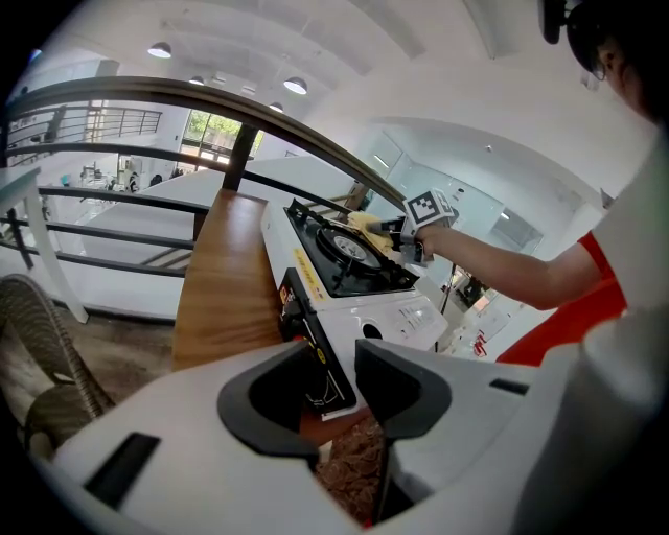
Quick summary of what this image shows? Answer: A wrist or hand-held gripper camera view of a portable gas stove on a wooden surface by a railing, with a person in red holding a device with a black-and-white marker over it.
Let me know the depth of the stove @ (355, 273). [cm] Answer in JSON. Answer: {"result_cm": 21.6}
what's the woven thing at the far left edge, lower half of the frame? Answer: a wicker chair
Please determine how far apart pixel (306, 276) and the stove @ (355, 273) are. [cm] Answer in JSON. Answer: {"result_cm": 8.2}
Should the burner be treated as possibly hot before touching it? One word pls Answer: Yes
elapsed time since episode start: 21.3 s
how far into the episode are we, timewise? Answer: We're 21.3 s into the episode.
